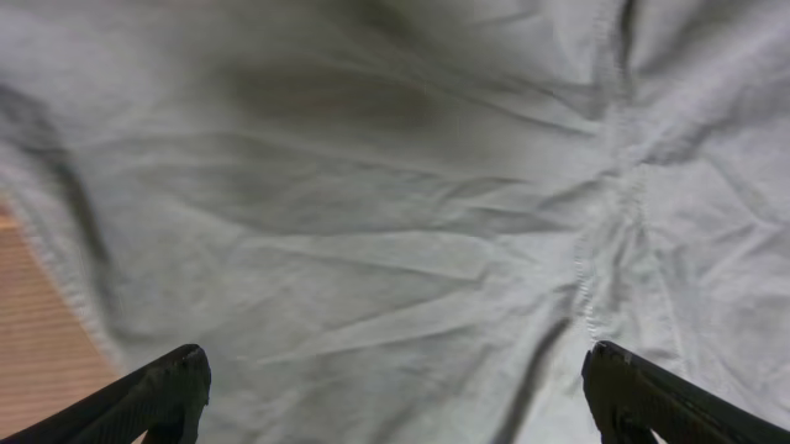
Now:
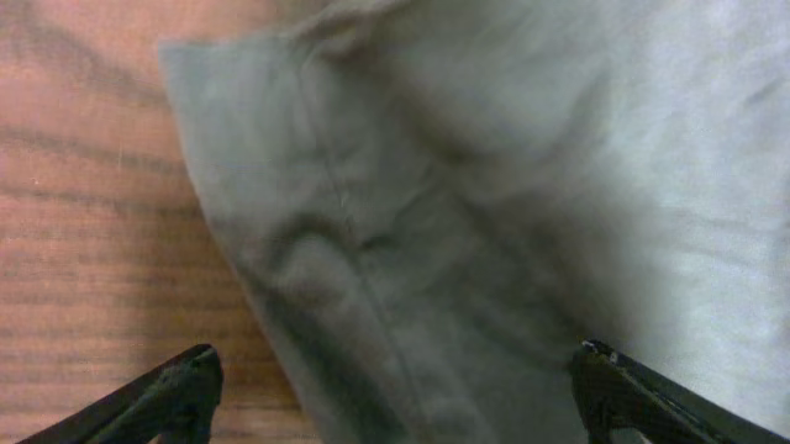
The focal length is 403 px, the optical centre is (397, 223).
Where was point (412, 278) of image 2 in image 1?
out of view
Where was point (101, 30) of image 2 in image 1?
out of view
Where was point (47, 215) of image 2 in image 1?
out of view
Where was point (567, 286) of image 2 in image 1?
out of view
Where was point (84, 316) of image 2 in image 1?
out of view
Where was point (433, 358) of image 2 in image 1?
out of view
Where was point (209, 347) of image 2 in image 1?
on the gripper
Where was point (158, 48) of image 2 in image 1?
out of view
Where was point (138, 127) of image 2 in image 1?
out of view
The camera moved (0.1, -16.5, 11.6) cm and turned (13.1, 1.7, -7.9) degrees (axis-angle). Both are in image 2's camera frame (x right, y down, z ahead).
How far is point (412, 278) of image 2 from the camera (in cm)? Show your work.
In image 1: out of view, so can't triangulate
Depth ≈ 11.7 cm
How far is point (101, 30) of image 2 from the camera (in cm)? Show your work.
In image 1: out of view, so can't triangulate
Depth ≈ 11.5 cm
